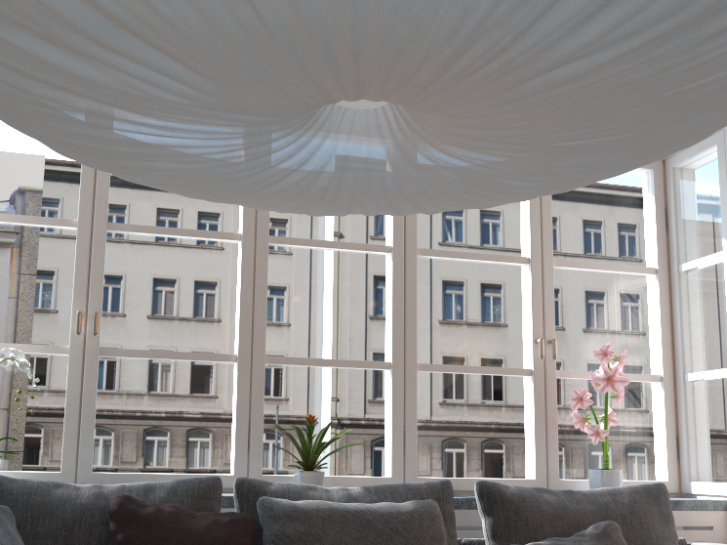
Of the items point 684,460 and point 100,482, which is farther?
point 684,460

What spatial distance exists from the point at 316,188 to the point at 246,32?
585mm

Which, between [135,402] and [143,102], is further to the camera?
[135,402]

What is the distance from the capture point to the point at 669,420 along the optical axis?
417cm

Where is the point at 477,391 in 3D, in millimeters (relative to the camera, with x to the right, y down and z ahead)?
(6967, 7264, 52862)

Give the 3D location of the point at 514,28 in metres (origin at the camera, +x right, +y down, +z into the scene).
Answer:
(0.18, -0.29, 1.07)

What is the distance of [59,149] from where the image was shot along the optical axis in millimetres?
1608

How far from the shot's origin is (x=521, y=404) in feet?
171

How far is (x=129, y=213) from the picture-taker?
59312mm

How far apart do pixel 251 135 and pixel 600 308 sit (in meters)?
53.0

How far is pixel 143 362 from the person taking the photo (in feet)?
189

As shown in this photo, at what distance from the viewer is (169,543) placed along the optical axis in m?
2.62

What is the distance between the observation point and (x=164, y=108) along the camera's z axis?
1270 mm

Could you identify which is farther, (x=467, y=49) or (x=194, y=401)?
(x=194, y=401)

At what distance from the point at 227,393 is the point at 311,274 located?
9739mm

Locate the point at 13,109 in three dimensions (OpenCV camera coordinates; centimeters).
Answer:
(-56, -26, 138)

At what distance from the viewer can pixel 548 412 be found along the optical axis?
3996 millimetres

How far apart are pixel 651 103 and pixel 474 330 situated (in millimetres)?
52961

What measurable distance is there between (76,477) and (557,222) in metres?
52.4

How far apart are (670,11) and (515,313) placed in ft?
175

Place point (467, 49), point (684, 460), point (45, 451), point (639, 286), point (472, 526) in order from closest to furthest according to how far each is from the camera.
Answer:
point (467, 49)
point (472, 526)
point (684, 460)
point (639, 286)
point (45, 451)

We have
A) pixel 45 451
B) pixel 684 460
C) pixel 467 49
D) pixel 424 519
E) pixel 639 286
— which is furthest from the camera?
pixel 45 451

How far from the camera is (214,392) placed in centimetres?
5717
